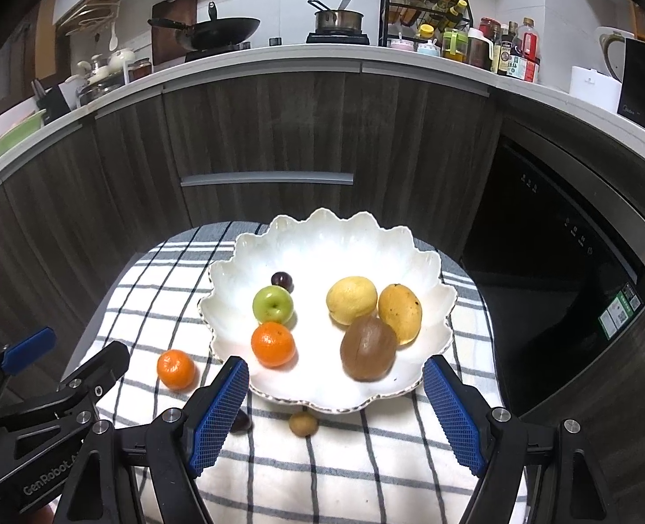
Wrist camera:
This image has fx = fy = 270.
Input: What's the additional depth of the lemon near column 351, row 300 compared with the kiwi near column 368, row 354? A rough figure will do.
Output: 5 centimetres.
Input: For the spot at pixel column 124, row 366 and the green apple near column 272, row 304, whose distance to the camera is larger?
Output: The green apple near column 272, row 304.
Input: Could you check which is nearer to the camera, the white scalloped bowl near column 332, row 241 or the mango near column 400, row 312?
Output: The mango.
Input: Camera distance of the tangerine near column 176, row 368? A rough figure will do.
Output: 25 centimetres.
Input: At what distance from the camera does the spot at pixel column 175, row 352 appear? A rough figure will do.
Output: 26 centimetres.
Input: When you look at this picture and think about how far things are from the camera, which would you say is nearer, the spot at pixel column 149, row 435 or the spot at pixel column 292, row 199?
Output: The spot at pixel column 149, row 435.
